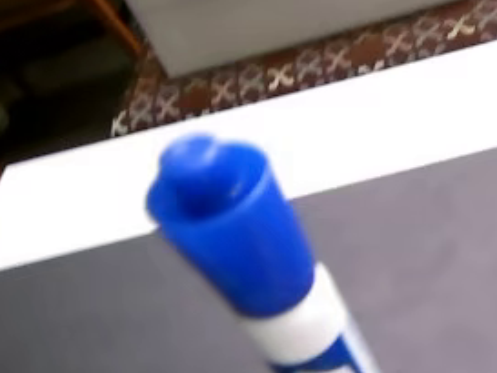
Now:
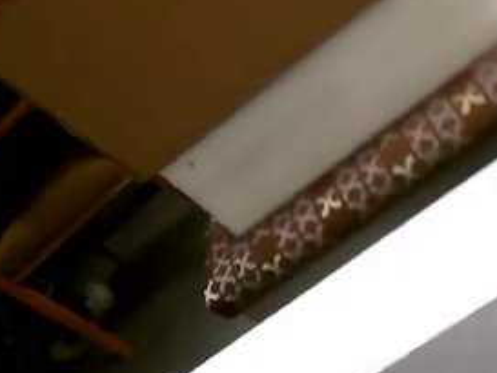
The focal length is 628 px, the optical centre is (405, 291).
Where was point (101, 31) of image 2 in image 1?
out of view
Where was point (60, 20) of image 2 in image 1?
out of view
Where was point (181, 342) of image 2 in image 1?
hidden
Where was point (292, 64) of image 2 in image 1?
out of view
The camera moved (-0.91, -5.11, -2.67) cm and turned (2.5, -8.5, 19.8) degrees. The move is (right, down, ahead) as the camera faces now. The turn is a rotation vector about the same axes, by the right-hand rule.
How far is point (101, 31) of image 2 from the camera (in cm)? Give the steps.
In image 1: out of view, so can't triangulate
Depth ≈ 54.2 cm
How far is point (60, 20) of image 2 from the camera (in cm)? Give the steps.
In image 1: out of view, so can't triangulate
Depth ≈ 52.8 cm
